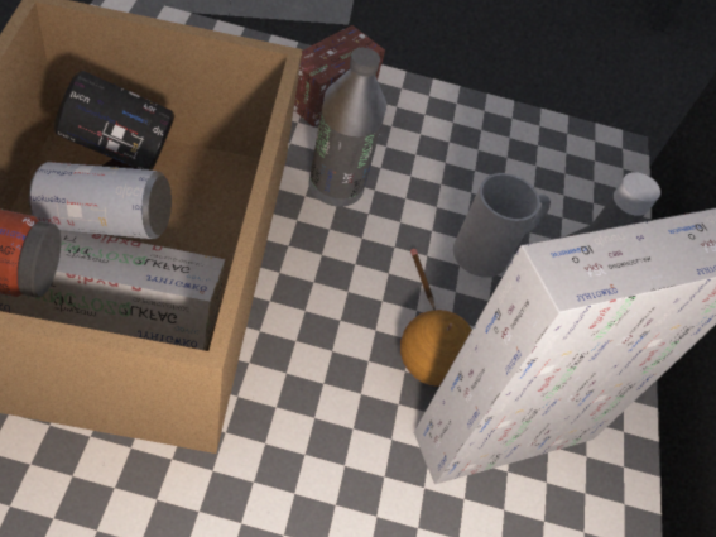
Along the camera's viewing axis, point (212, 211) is 89.8 cm out.
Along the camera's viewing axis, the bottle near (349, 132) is 83.9 cm out.
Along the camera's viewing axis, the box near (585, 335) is 55.1 cm out.
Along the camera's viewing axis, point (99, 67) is 87.0 cm out.
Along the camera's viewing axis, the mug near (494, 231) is 85.0 cm out.
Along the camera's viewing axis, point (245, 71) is 85.2 cm out.
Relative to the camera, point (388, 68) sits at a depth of 110.7 cm.
